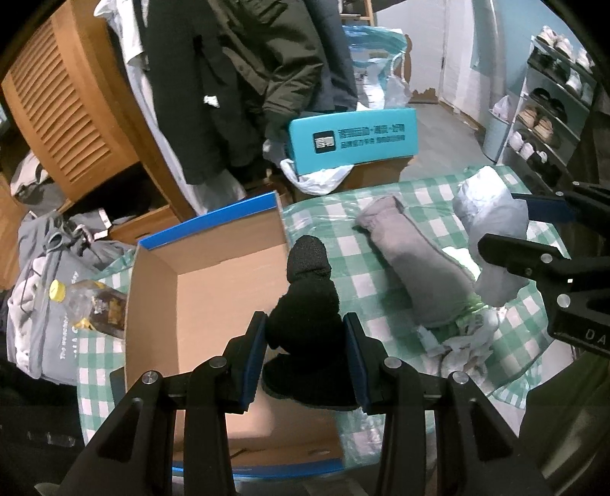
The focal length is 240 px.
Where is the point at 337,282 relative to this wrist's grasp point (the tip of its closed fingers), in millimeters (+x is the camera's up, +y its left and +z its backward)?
(-1, -48, -193)

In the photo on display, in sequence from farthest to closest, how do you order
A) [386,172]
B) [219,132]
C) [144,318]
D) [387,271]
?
[386,172], [219,132], [387,271], [144,318]

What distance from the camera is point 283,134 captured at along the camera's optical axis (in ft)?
1.557

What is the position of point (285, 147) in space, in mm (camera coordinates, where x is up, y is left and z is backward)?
(290, 48, -571)

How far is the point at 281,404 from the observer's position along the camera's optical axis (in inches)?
10.03

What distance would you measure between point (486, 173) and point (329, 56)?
1.579 feet

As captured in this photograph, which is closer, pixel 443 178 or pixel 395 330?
pixel 395 330

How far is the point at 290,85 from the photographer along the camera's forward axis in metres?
0.397

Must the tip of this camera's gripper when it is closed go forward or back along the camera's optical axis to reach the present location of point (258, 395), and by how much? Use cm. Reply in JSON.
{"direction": "forward", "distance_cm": 13.4}

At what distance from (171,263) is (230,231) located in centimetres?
13.0

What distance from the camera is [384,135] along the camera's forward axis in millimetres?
503

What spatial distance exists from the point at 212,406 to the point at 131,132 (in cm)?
74.8

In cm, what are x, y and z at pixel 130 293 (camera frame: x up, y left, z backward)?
(-4.8, 23.0, -24.5)

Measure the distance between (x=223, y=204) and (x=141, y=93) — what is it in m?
0.488

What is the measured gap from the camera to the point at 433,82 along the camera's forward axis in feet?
4.010

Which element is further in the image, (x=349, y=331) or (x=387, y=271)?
(x=387, y=271)

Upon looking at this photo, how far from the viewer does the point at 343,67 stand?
38.9cm

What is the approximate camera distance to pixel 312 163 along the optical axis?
519 mm

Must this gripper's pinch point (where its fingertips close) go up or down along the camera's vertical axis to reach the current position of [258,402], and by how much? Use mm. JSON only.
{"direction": "down", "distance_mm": 155}

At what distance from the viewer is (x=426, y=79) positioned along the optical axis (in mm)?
1206

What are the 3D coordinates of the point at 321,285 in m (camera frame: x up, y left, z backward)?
(-0.013, -0.008, -0.110)

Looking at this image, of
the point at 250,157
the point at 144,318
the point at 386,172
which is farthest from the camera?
the point at 386,172

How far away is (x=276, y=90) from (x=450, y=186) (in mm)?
421

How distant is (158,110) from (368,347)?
0.606 m

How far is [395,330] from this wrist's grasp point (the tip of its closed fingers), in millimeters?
209

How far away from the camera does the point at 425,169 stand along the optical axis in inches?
38.17

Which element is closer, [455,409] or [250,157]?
[455,409]
